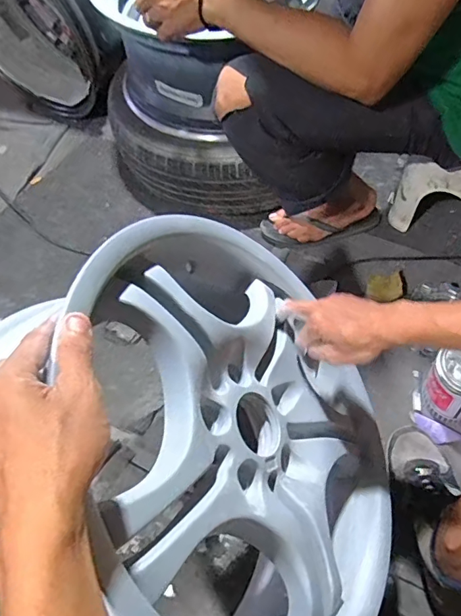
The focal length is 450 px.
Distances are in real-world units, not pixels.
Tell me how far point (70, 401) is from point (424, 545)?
20.23 inches

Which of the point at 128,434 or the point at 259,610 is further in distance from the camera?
the point at 128,434

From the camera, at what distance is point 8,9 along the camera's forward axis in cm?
127.0

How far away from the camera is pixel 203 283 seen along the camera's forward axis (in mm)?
583

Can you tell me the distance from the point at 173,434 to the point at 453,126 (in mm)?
591

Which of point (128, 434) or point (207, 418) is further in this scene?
point (128, 434)

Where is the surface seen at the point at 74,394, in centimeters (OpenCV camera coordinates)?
(-8.3, 5.1, 29.3)

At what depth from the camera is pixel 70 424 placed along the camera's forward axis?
27.6 cm

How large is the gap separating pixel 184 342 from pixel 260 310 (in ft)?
0.62

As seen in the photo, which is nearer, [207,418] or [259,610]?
[207,418]

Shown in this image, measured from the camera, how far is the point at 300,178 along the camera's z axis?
70.7 centimetres

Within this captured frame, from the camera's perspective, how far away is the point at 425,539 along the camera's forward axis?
1.834 ft

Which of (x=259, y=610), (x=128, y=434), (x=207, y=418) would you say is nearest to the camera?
(x=207, y=418)

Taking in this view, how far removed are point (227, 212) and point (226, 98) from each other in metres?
0.39

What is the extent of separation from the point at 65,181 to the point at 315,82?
748 mm

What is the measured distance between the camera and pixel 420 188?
32.86 inches

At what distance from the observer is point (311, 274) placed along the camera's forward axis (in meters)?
0.90

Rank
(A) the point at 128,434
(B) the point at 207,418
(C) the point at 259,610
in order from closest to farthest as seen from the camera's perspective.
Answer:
(B) the point at 207,418
(C) the point at 259,610
(A) the point at 128,434

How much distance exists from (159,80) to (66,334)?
0.72 m

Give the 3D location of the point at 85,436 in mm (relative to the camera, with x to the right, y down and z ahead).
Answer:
(-73, 72, 276)

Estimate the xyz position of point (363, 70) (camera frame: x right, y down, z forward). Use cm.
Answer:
(16.8, -28.9, 53.8)

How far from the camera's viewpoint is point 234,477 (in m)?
0.43

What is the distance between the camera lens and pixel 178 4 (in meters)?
0.65
